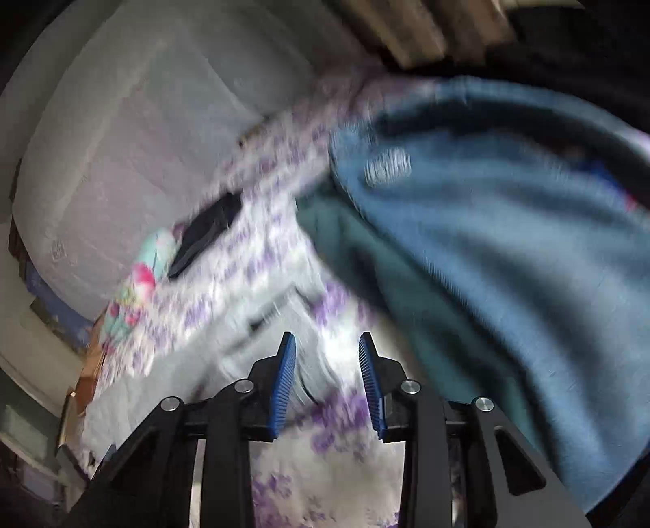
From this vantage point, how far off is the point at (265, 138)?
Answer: 0.680 m.
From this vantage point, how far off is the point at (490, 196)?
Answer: 0.131 m.
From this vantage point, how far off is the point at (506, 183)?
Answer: 0.128 m.
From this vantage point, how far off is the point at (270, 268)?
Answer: 0.305 m.
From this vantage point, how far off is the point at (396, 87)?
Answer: 0.431 m.
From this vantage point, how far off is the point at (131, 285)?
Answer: 0.638 m.
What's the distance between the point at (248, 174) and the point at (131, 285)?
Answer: 0.528 m.
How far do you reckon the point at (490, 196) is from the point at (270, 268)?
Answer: 0.251 m.
